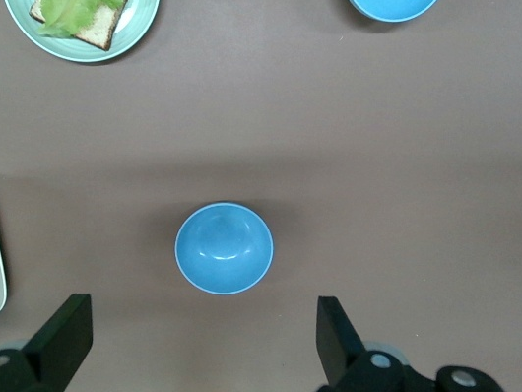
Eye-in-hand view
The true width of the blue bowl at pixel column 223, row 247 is 5.2 inches.
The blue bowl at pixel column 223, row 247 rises 1.8 inches from the tabletop.
